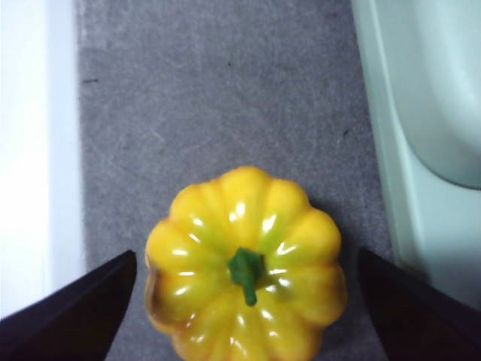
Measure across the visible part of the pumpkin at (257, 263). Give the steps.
Real size: about 7.0 cm
Opposite edges: (147, 263), (337, 263)
Size in the image = 337 - 147 = 190 px
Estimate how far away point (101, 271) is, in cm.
10.4
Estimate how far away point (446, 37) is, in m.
0.095
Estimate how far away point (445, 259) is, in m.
0.112
